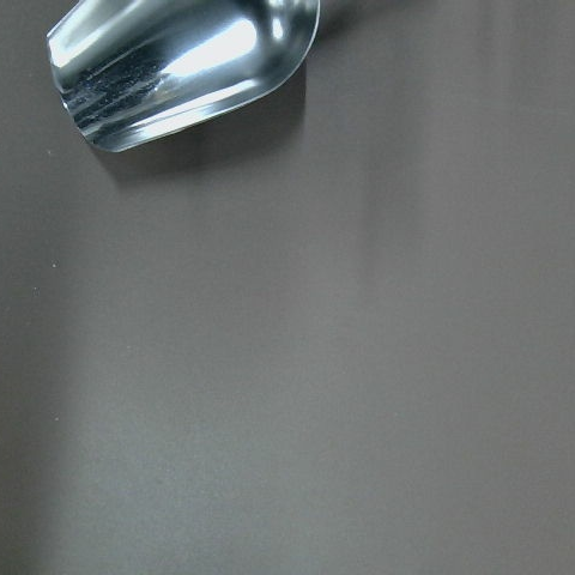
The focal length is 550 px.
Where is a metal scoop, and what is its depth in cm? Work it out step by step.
Location: (146, 68)
Edges: (54, 76), (290, 76)
Size in the image = 290 - 54 = 236 px
Real size ~ 12.3 cm
Depth = focal length * real size / size in the image = 550 * 12.3 / 236 = 28.7 cm
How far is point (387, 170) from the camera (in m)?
0.334
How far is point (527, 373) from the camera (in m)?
0.351
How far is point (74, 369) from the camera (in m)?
0.316
